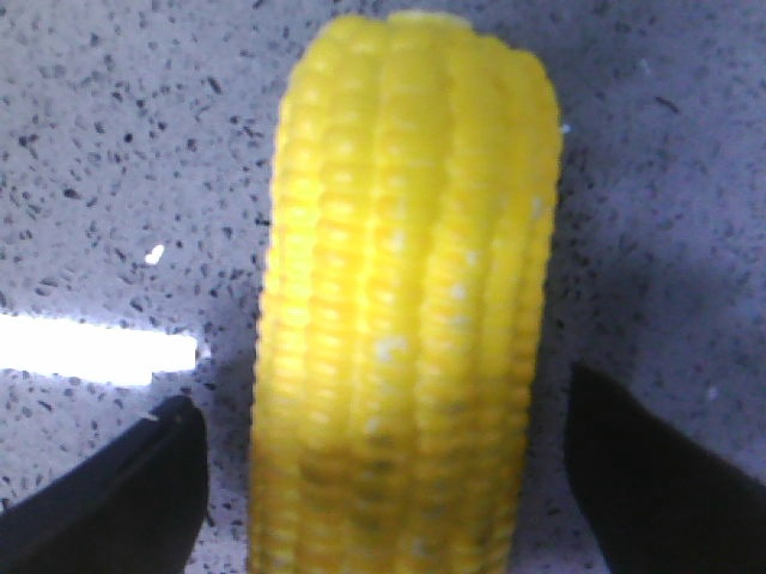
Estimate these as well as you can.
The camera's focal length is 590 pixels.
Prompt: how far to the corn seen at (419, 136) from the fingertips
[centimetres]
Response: The corn seen at (419, 136) is 6.1 cm away.

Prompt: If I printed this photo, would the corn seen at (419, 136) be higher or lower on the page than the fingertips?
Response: The corn seen at (419, 136) is higher in the photo.

